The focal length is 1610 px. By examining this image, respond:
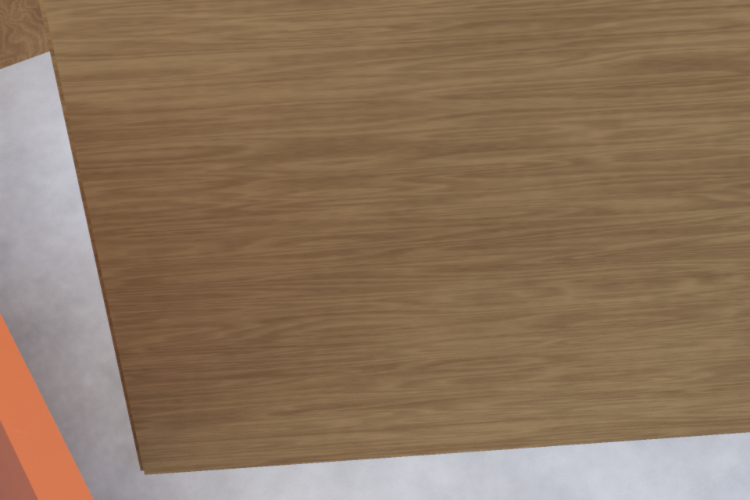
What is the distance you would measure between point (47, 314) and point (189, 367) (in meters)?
0.23

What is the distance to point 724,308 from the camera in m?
1.04

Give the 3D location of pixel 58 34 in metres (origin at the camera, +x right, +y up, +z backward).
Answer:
(-0.159, 0.108, -0.807)

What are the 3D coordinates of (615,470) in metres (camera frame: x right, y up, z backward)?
(0.170, -0.156, -1.140)

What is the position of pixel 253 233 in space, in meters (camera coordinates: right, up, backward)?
(-0.071, 0.010, -0.940)

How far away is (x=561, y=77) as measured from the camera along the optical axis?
0.86 m

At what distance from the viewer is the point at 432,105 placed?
86.9 centimetres

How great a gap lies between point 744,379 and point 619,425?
9.4 cm

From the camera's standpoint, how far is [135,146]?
875mm

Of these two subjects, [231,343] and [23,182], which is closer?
[231,343]

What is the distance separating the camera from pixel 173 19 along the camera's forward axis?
0.81 meters

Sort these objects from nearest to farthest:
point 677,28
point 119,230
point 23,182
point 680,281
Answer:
point 677,28
point 119,230
point 680,281
point 23,182

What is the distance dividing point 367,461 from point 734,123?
0.39 meters

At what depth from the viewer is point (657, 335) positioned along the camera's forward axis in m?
1.06

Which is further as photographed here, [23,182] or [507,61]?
[23,182]

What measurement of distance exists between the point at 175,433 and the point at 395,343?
17.5cm

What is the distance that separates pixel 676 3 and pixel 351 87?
0.17m

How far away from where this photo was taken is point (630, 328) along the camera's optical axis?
1047 millimetres

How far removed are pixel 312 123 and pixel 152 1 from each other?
0.12 metres

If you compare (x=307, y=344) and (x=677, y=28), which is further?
(x=307, y=344)

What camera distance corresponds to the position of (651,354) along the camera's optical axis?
107.2 centimetres

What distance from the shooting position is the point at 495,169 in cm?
91.4

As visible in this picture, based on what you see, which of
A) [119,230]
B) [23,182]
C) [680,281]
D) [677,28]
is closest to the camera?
[677,28]
